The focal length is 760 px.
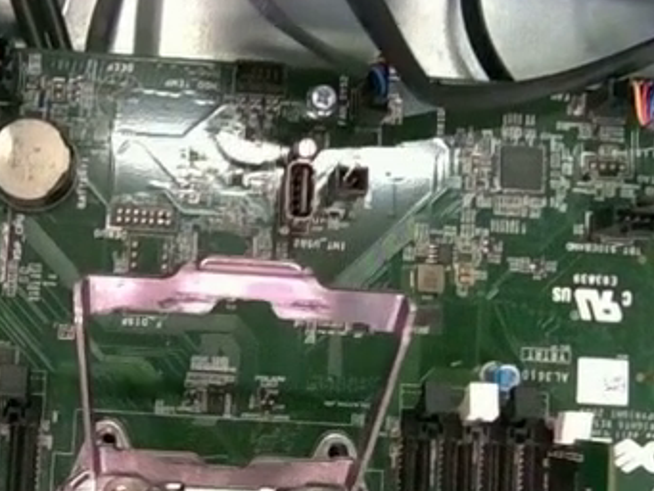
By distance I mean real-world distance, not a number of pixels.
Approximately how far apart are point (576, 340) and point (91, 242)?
0.407ft

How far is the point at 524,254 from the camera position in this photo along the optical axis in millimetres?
203

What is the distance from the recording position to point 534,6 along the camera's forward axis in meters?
0.231

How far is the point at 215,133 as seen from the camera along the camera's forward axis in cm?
19.4

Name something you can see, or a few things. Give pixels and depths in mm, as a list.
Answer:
- green board (177, 162): 191 mm

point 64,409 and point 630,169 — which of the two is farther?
point 630,169

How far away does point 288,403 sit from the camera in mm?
184

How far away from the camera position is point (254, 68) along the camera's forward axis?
0.642 ft

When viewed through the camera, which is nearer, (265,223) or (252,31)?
(265,223)

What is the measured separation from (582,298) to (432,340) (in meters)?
0.040

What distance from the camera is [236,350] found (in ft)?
0.606

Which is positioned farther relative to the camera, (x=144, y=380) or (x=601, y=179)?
(x=601, y=179)

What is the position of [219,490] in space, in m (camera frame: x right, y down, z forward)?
(-0.025, 0.057, 0.172)

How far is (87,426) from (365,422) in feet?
0.222

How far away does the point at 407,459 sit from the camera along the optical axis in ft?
0.603

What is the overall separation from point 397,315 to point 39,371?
89 millimetres

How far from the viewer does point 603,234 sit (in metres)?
0.206

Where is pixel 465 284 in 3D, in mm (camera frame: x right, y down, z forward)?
(34, 10, 198)
